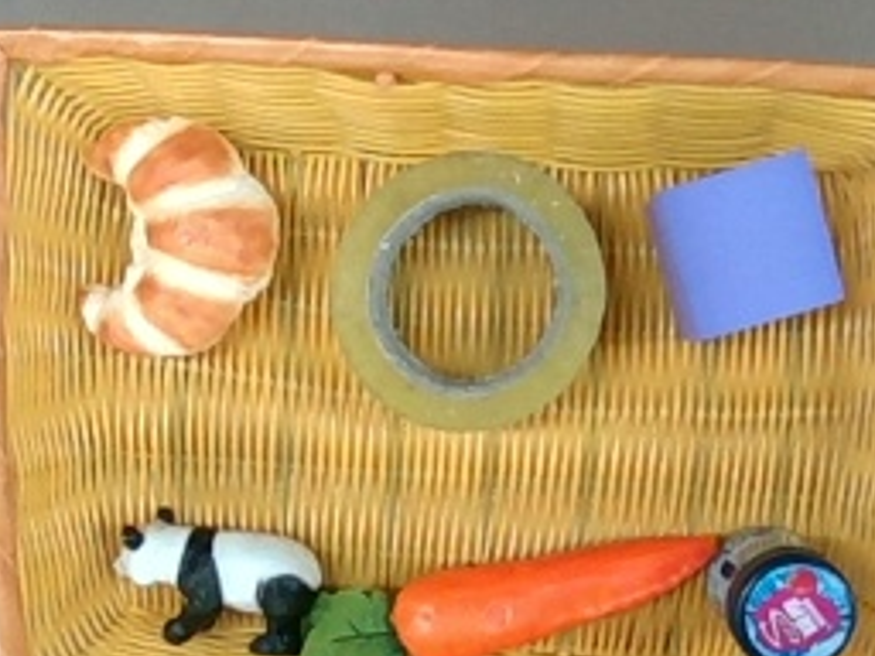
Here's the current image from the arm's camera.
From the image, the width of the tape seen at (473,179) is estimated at 11.0 centimeters.
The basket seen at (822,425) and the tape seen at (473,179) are 18.7 centimeters apart.
